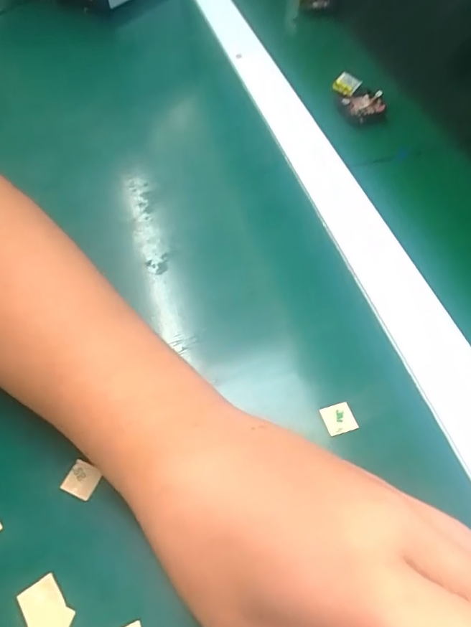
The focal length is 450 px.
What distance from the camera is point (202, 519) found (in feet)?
0.492

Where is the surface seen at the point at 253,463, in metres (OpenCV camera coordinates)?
(0.006, 0.053, 0.160)

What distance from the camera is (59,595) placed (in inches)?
7.53

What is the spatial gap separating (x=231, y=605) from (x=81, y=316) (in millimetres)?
125

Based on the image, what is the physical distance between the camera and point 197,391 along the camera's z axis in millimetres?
189

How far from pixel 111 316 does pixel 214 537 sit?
10.6 centimetres

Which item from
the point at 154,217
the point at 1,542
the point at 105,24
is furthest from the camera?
the point at 105,24

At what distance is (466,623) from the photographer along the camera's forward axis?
122 millimetres

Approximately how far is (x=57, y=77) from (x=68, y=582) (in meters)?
0.508

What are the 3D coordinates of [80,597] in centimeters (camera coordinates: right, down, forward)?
(-6.5, 11.9, 19.1)

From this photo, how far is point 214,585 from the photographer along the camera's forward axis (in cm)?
14.6

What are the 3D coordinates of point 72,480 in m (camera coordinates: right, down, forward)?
(-0.078, 0.080, 0.218)

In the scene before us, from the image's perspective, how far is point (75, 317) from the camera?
198 millimetres

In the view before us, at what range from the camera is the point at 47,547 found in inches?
7.94

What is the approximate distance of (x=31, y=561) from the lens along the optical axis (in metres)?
0.198

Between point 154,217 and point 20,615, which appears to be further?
point 154,217

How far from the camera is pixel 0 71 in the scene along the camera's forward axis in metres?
0.512

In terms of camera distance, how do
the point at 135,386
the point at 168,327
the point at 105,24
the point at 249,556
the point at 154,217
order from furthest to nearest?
the point at 105,24 → the point at 154,217 → the point at 168,327 → the point at 135,386 → the point at 249,556

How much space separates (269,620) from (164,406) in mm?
78

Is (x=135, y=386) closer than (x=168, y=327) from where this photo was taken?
Yes

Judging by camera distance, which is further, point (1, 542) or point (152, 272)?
point (152, 272)

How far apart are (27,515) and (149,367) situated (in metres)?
0.094

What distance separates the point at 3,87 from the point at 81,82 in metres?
0.092
